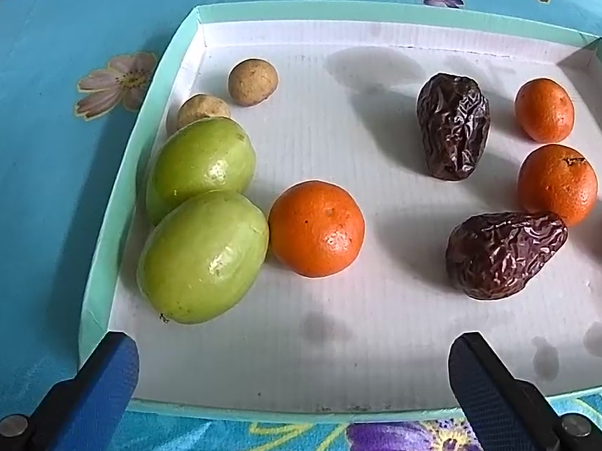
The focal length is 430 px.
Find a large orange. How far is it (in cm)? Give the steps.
Position in the image: (316, 228)
Edges: (316, 180), (316, 277)
Span in the image = 277 − 180 = 97 px
True span ≈ 3.5 cm
Depth = focal length × true span ÷ span in the image = 430 × 3.5 ÷ 97 = 15.5 cm
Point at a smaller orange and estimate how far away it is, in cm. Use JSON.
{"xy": [557, 184], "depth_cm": 15.5}
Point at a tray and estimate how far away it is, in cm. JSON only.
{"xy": [125, 188], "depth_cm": 16.8}
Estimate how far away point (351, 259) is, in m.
0.154
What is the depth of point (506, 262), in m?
0.142
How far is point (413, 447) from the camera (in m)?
0.129
